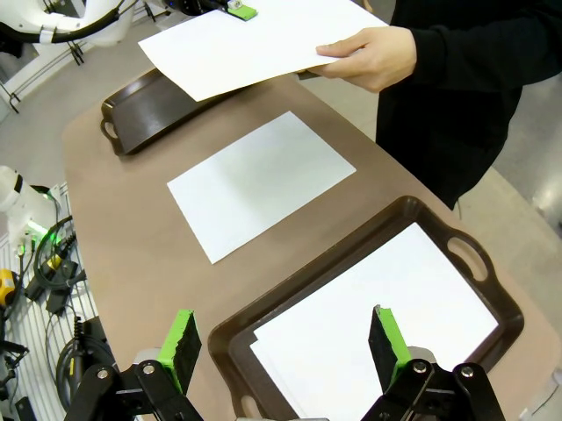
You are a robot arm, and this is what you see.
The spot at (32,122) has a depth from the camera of 259.2 cm.
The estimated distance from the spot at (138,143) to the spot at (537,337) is 84.3 cm.
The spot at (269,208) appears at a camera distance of 53.4 cm.
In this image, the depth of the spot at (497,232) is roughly 135.2 cm.
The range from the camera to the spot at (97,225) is 57.4 cm.
